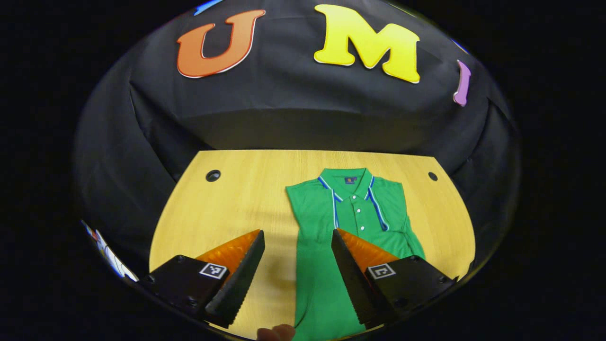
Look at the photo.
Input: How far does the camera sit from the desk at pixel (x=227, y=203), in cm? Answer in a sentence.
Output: In this image, the depth of the desk at pixel (x=227, y=203) is roughly 35.6 cm.
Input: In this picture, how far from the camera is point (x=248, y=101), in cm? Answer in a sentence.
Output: From the viewpoint of this photo, point (x=248, y=101) is 36.0 cm away.
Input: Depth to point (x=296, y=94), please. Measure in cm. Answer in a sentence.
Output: Point (x=296, y=94) appears at a camera distance of 36.1 cm.
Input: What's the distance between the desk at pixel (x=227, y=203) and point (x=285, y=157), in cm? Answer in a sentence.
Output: The real-world distance between the desk at pixel (x=227, y=203) and point (x=285, y=157) is approximately 25.7 cm.
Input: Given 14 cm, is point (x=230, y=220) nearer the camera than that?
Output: No.
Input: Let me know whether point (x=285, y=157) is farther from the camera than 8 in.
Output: Yes.
